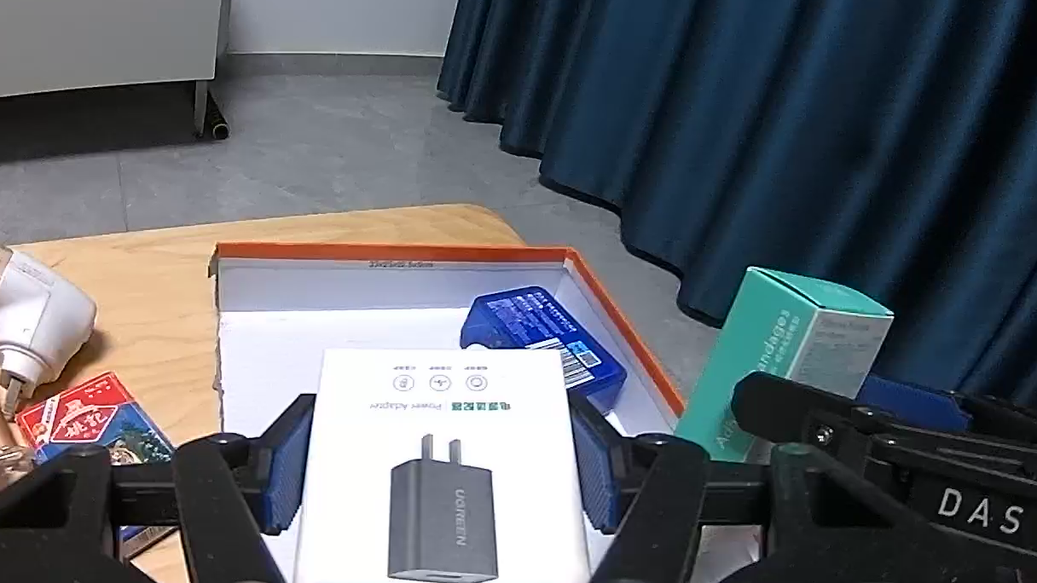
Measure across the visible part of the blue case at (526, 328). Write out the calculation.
Physical size ≈ 9.8 cm
Opposite edges: (472, 303), (626, 375)
Size in the image = √((626 − 472)² + (375 − 303)²) = 170 px
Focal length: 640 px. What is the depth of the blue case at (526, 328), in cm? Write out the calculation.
Depth = focal length × physical size / size in the image = 640 × 9.8 / 170 = 36.9 cm
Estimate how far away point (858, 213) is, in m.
0.91
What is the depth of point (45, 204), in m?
1.03
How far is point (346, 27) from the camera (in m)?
1.74
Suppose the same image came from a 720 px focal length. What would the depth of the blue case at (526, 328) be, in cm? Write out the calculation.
Depth = focal length × physical size / size in the image = 720 × 9.8 / 170 = 41.5 cm
